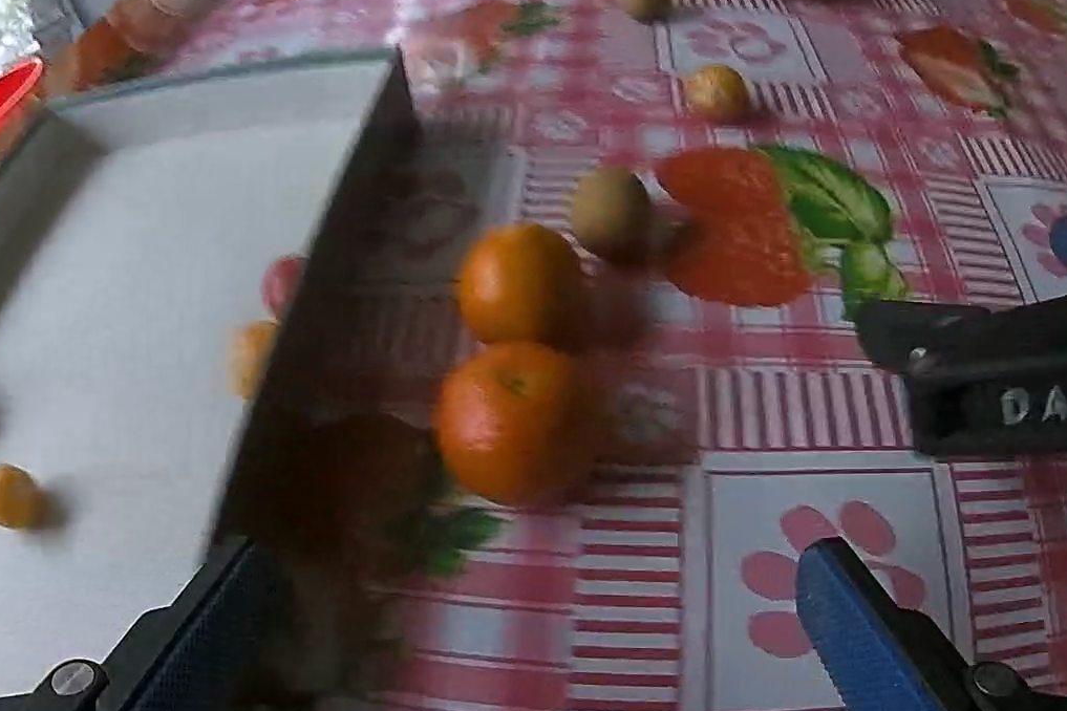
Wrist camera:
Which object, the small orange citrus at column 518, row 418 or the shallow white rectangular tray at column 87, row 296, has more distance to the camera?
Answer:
The shallow white rectangular tray, by depth.
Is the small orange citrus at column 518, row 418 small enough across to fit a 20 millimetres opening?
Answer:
No
